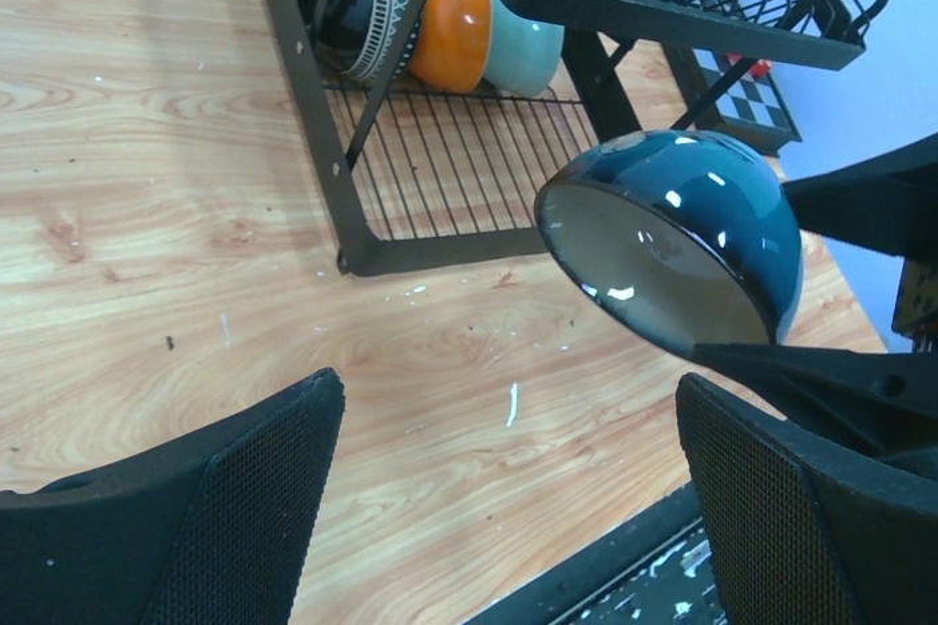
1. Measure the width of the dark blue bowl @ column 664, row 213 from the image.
4.2 inches
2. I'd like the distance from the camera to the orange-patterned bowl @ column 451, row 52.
16.7 inches
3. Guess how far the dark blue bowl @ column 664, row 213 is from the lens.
8.0 inches
